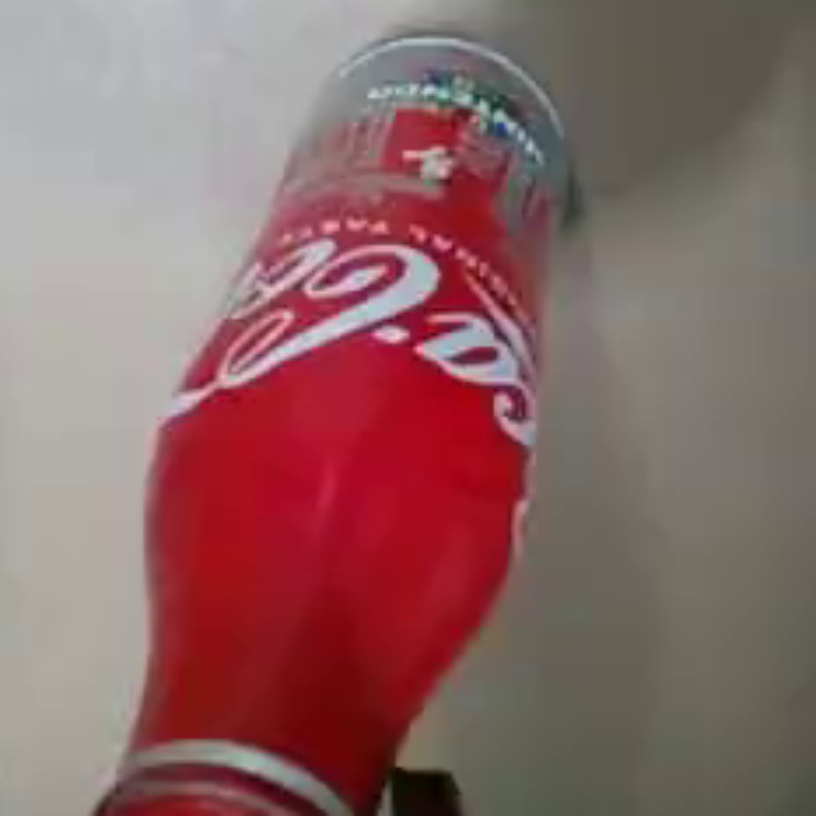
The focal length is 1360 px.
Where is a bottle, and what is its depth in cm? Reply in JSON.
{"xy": [337, 481], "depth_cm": 16.0}
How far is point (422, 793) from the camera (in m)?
0.138
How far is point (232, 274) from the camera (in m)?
0.301
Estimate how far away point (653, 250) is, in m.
0.274
